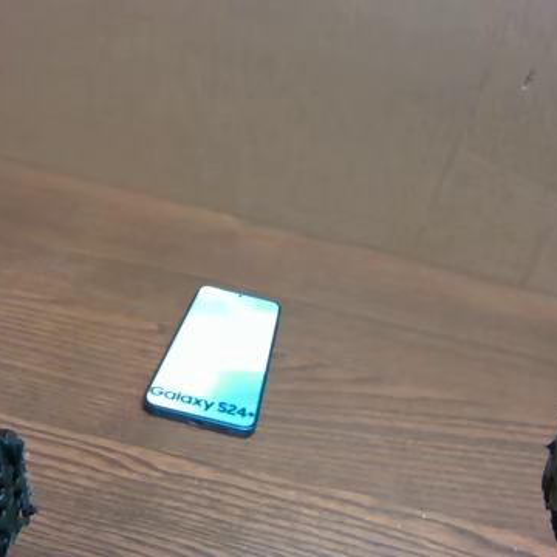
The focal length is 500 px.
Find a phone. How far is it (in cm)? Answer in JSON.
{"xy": [209, 381], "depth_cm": 34.2}
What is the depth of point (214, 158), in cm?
58.3
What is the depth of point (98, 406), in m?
0.315
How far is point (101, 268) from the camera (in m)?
0.450
